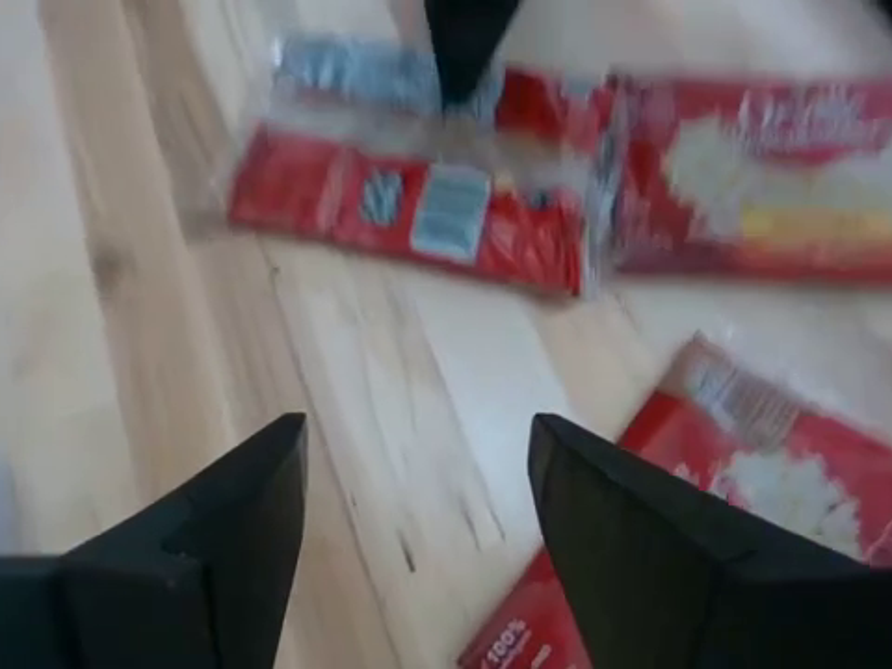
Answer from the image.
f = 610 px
State the up/down offset of the narrow red popcorn packet @ (788,173) from the gripper's pointing line in the end effector's frame. I need it in inches. Count up as positive. +1.2
What's the forward offset of the narrow red popcorn packet @ (788,173) from the fingertips along the tool axis in inches? 7.1
Which side of the fingers is the narrow red popcorn packet @ (788,173) on, and how far over in inches? Count left as positive. -7.0
